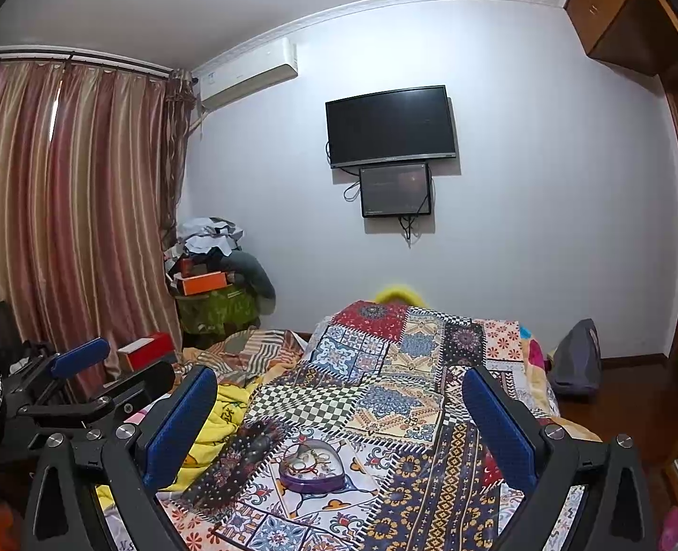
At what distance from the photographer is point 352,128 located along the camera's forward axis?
5.018 ft

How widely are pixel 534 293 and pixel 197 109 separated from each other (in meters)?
2.825

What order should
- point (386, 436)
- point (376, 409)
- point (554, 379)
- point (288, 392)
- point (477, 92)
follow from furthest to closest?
point (477, 92) > point (554, 379) > point (288, 392) > point (376, 409) > point (386, 436)

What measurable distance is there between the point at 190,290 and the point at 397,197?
4.327 ft

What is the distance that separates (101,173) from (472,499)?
7.575 ft

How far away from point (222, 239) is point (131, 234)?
2.244ft

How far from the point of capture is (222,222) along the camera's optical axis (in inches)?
71.00

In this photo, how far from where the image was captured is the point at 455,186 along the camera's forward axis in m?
1.458

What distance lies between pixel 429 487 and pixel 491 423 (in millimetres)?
386

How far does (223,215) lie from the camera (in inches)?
81.24

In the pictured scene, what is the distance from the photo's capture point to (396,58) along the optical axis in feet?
4.586

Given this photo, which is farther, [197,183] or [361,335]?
[197,183]

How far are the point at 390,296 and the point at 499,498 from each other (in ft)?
4.883

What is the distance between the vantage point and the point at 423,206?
1.486 metres

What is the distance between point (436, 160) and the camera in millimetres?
1464

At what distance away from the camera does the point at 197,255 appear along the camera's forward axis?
1.707 m

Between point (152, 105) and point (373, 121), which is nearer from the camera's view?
point (373, 121)

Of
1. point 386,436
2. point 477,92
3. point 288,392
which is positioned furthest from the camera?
point 477,92

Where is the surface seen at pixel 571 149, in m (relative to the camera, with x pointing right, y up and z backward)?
(1.298, 0.721, -1.137)

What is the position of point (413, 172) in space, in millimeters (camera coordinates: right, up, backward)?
(396, 555, -1466)

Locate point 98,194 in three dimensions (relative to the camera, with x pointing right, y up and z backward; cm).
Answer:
(-157.0, 55.3, -138.0)

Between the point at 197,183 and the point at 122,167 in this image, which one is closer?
the point at 122,167

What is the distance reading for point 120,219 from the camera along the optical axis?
1536mm
